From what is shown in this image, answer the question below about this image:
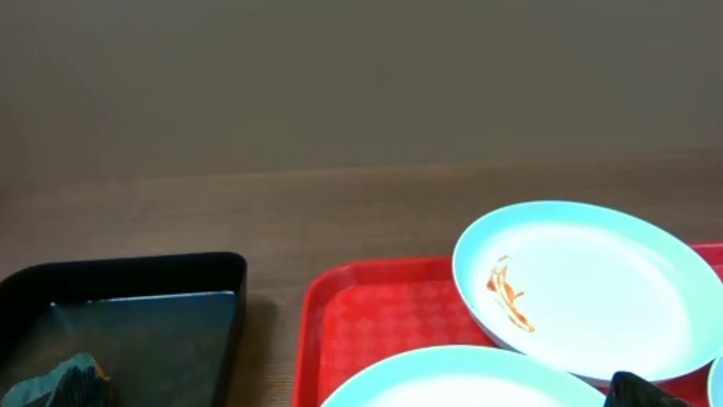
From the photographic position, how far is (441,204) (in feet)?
1.71

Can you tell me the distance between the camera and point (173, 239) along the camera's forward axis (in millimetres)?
483

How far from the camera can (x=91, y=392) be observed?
0.09m

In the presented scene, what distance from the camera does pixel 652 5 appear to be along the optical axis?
535 millimetres

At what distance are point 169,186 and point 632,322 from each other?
1.654ft

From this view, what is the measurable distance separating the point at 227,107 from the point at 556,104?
386 millimetres

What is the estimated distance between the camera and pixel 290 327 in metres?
0.36

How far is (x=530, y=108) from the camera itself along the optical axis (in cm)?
58.8

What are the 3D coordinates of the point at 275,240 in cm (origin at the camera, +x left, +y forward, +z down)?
(8.2, 47.1, 3.6)

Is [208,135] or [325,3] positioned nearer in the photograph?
[325,3]

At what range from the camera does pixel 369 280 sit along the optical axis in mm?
398

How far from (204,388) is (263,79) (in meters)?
0.36

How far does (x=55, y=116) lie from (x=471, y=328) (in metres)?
0.53

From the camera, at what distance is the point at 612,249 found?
393 mm

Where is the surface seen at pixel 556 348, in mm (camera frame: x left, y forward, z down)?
(-131, 325, 97)

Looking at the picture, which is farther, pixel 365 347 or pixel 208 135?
pixel 208 135

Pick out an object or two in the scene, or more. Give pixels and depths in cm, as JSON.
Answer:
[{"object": "tray", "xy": [359, 324], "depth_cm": 35.7}]

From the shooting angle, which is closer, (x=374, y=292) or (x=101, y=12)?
(x=374, y=292)
